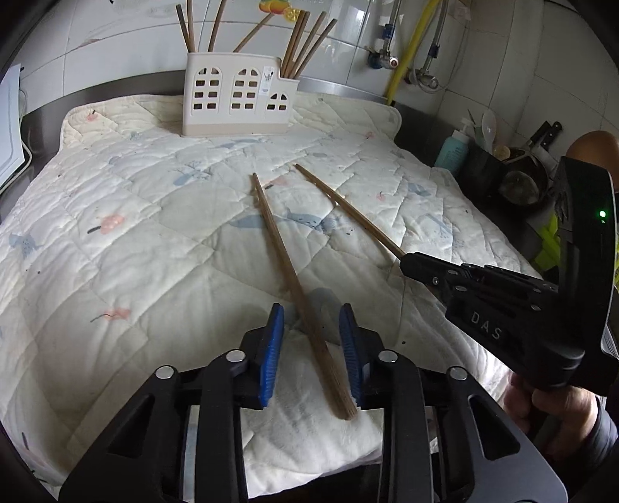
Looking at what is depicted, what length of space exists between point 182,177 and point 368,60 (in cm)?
49.4

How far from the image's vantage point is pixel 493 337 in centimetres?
8.0

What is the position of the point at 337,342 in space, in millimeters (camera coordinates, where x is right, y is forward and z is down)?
(15, 130, 53)

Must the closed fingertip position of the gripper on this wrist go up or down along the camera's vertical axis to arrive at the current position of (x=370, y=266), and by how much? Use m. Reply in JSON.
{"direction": "up", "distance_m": 0.023}

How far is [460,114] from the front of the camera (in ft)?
1.63

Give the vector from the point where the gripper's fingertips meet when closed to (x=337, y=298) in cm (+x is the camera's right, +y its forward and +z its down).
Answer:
(1.7, 2.3, -0.4)

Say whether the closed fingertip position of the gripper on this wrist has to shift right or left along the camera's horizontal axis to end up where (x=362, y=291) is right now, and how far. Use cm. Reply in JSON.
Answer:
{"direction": "right", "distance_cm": 3.5}

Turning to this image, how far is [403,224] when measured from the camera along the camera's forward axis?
245 mm

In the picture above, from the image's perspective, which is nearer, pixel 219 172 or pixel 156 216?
pixel 156 216

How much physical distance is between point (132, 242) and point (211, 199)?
0.09m

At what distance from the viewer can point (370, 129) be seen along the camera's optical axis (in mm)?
517

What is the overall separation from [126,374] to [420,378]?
133mm

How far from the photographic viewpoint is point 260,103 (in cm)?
33.2

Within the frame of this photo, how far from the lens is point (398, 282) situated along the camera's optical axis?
6.99 inches

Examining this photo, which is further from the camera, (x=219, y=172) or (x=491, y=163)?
(x=491, y=163)

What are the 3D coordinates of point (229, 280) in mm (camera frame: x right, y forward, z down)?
(-53, 146, 19)

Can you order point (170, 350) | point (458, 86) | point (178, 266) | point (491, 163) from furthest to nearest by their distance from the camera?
point (458, 86) > point (491, 163) > point (178, 266) > point (170, 350)

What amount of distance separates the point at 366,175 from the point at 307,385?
29.1cm

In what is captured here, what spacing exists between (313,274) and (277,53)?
46.5 centimetres

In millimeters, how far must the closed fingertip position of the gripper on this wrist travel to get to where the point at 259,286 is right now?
40

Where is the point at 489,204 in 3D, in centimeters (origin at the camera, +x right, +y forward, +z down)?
(41.6, 44.1, -10.9)

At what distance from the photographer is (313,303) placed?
0.15 m

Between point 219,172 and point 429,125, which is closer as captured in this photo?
point 219,172

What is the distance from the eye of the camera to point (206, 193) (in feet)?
0.68

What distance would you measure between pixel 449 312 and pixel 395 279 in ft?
0.24

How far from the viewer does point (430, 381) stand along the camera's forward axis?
0.07 meters

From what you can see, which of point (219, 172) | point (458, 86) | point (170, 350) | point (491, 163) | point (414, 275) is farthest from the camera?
point (458, 86)
